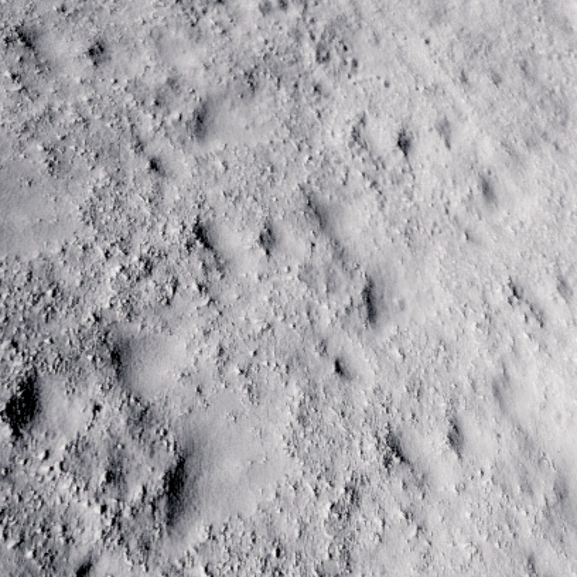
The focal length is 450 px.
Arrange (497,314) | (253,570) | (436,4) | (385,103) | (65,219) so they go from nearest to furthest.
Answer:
(253,570) → (65,219) → (497,314) → (385,103) → (436,4)

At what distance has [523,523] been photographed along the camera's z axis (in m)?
6.43

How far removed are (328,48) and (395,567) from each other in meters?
9.79

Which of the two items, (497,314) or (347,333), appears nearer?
(347,333)

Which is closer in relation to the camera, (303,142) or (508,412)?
(508,412)

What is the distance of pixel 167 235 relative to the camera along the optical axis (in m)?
6.48

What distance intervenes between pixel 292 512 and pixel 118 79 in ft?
23.1

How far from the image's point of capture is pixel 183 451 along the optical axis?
518 centimetres

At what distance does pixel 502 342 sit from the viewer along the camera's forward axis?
26.1ft

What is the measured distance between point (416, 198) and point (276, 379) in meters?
4.80

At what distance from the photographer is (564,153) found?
436 inches

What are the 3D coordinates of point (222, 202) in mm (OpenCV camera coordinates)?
(-1050, -1306, 7141)

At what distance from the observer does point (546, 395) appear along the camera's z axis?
7.70m

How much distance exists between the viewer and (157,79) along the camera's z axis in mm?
7808

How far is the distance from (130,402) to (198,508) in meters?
1.47

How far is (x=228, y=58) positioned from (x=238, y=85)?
26.4 inches

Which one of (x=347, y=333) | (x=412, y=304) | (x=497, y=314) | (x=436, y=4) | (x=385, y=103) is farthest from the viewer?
(x=436, y=4)

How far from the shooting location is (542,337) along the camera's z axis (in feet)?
27.1

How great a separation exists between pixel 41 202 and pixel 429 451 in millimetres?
6343

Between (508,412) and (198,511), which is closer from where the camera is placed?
(198,511)

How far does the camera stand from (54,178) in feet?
20.2

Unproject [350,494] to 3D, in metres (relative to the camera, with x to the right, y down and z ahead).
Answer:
(0.79, 2.70, 5.75)

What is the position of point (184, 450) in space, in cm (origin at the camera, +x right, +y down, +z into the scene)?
(-125, 194, 519)
